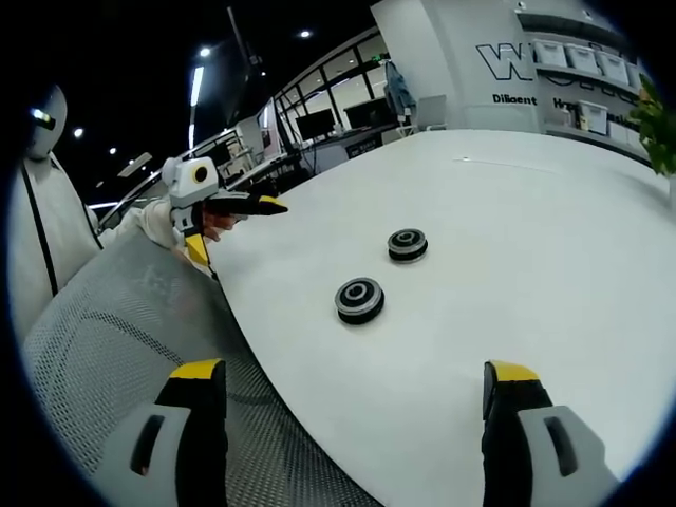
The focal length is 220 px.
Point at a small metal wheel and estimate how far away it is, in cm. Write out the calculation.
Location: (360, 298)
Edges: (338, 311), (381, 289)
Size in pixels = sqrt((381 - 338)^2 + (311 - 289)^2) = 48 px
True size ≈ 4.2 cm
Distance from the camera = focal length * true size / size in pixels = 220 * 4.2 / 48 = 19.2 cm
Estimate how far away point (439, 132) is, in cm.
92.4
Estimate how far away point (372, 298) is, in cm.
18.6
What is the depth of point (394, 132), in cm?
220.7
